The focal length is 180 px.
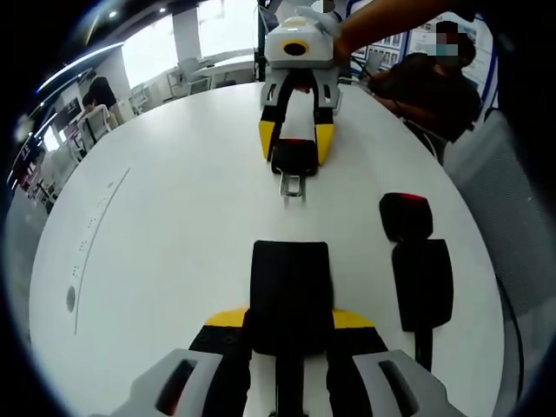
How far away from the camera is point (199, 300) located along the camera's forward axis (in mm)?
127

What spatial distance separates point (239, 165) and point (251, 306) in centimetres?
17.2

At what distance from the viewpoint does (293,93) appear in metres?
0.382

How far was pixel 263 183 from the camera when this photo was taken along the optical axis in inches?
7.70

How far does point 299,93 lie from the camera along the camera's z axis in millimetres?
384

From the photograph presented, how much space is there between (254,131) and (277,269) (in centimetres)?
23.6

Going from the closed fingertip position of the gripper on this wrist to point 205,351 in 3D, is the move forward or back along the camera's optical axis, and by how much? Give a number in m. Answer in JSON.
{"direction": "back", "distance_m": 0.059}

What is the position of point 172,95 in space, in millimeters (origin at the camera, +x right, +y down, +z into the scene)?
(-2339, -2601, 2546)

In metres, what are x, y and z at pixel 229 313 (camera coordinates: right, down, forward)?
(-0.033, 0.053, 0.093)

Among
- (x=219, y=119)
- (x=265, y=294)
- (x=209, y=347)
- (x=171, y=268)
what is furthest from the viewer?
(x=219, y=119)

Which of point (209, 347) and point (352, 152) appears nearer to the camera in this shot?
point (209, 347)

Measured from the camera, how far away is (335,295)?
0.423 feet

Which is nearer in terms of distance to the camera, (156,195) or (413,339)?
(413,339)

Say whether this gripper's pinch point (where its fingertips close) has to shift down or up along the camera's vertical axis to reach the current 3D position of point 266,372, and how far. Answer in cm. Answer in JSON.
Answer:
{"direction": "down", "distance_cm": 4.7}

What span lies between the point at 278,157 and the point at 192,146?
16.7 centimetres

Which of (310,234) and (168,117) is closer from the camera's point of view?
(310,234)

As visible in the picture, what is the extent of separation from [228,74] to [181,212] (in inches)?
94.62

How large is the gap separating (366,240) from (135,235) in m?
0.248

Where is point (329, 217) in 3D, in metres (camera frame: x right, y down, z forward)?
(0.041, -0.004, 0.169)

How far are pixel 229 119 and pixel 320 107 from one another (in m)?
0.201

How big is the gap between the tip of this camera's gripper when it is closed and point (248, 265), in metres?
0.050

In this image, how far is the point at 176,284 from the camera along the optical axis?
13.4cm

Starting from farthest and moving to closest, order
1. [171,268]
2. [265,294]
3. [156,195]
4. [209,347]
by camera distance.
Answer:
[156,195]
[171,268]
[265,294]
[209,347]

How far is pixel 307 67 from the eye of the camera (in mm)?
165

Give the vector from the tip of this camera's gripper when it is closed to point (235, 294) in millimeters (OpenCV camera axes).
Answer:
(-43, -2, 16)

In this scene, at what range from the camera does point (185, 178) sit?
0.682 feet

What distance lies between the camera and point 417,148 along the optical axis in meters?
0.249
